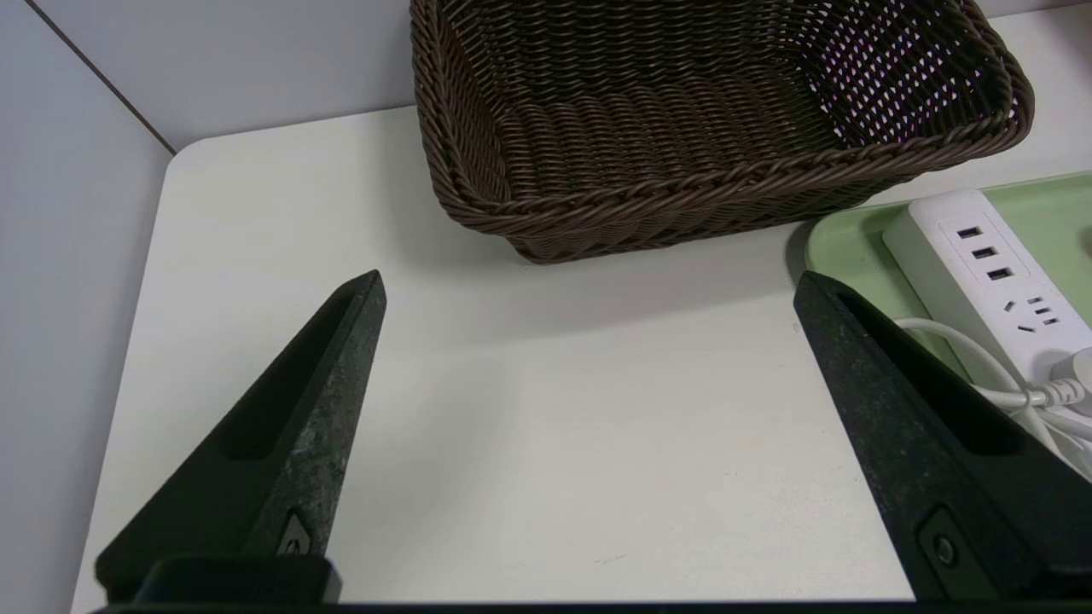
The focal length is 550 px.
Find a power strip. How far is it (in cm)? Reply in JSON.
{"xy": [987, 291], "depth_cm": 29.0}
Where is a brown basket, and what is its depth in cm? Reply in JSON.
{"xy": [642, 124], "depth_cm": 39.0}
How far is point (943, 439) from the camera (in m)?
0.075
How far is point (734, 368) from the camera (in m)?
0.314
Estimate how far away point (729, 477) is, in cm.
28.8
